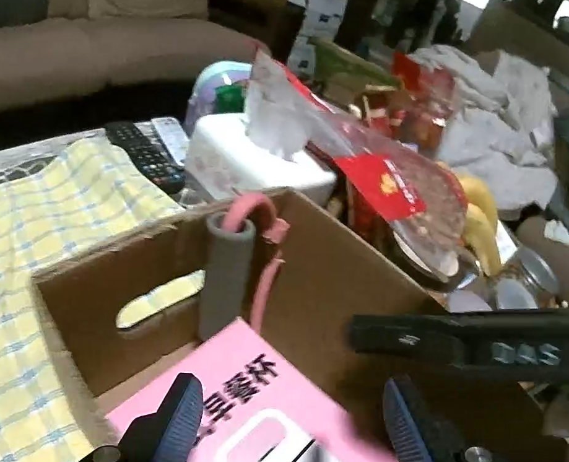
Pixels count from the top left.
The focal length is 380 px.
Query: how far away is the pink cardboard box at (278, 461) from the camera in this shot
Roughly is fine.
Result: The depth of the pink cardboard box at (278, 461) is 161 mm.
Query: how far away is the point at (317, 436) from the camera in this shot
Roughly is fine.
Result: The depth of the point at (317, 436) is 177 mm.
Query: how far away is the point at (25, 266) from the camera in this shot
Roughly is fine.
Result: The depth of the point at (25, 266) is 312 mm.
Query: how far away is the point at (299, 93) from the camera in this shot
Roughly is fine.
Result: The depth of the point at (299, 93) is 437 mm.
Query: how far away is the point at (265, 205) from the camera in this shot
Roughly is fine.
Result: The depth of the point at (265, 205) is 244 mm.
